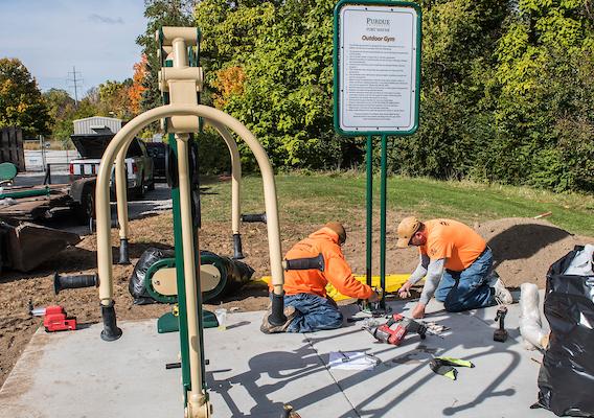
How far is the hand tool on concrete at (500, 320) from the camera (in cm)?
470.9
